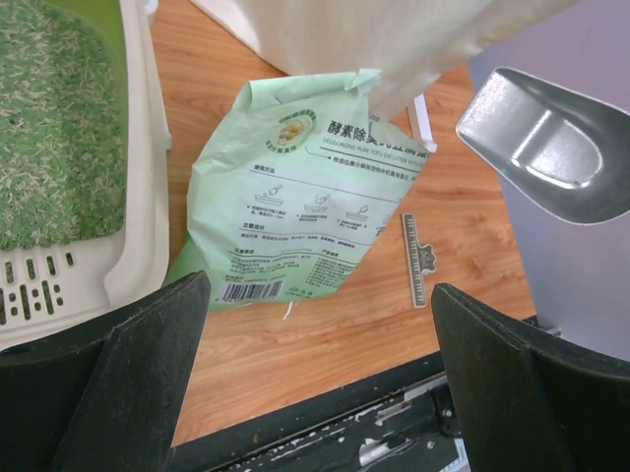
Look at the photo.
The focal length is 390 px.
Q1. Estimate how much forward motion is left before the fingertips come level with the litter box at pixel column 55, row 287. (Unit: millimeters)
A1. Approximately 64 millimeters.

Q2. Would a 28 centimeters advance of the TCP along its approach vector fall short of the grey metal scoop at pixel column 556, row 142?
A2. Nope.

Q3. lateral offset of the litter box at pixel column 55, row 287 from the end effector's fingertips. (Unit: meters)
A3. Left: 0.192 meters.

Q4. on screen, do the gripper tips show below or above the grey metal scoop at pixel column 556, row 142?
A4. Below.

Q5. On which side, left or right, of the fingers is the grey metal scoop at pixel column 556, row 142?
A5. Right.

